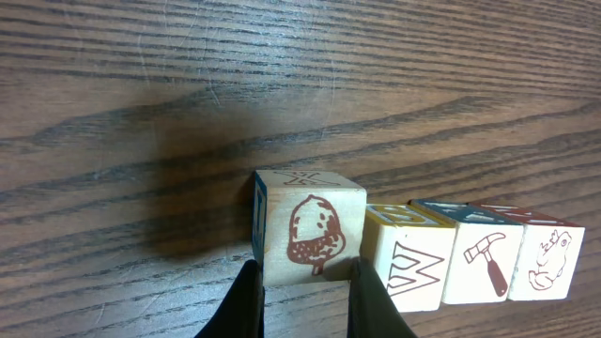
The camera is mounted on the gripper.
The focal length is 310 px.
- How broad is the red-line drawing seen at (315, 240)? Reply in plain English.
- roughly 1.9 cm
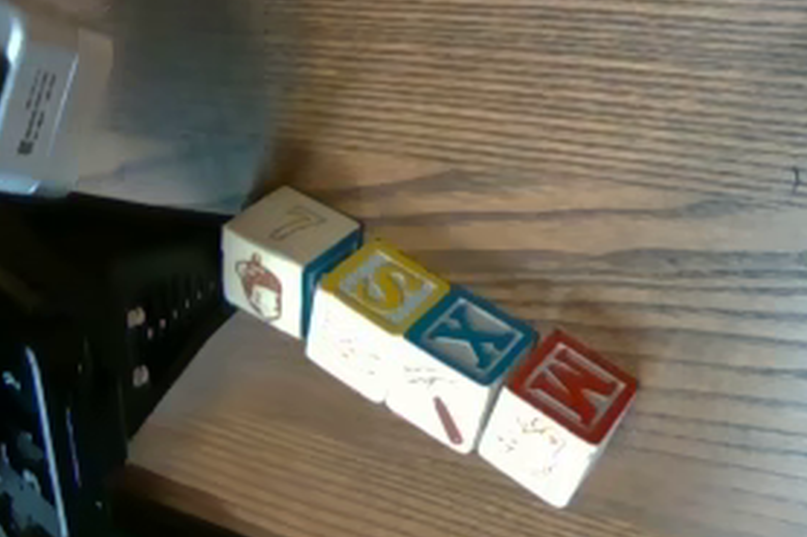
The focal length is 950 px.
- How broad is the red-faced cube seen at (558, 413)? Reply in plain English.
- roughly 3.1 cm
